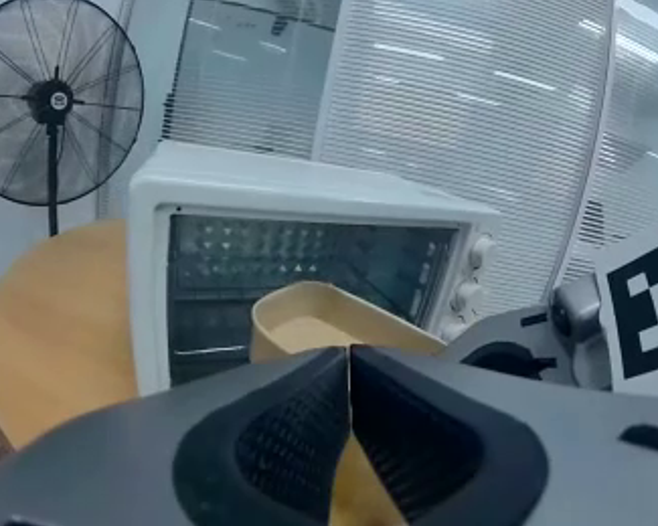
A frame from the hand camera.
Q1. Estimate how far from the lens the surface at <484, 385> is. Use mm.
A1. I'd estimate 73 millimetres.

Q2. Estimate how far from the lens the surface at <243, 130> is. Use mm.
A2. I'd estimate 1227 millimetres.

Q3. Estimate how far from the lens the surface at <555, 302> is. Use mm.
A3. I'd estimate 128 millimetres.

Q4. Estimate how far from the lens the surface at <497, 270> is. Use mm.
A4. I'd estimate 1153 millimetres.

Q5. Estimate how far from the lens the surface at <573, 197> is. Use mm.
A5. I'd estimate 996 millimetres.

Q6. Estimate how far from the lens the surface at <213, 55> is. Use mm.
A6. I'd estimate 1134 millimetres.

